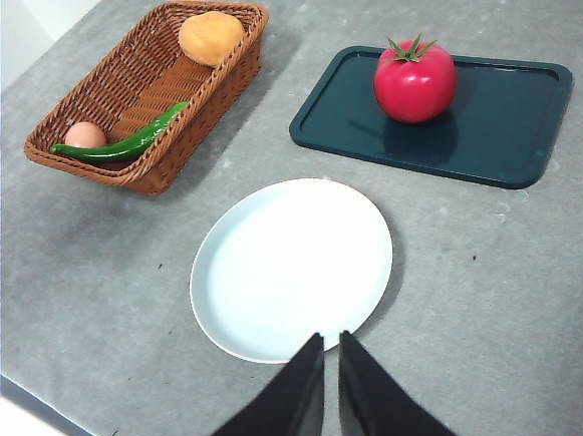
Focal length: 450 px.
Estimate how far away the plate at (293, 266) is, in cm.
39.4
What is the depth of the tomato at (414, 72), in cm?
43.4
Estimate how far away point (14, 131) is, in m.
0.650
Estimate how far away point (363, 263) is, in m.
0.393
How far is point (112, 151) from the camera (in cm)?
50.0
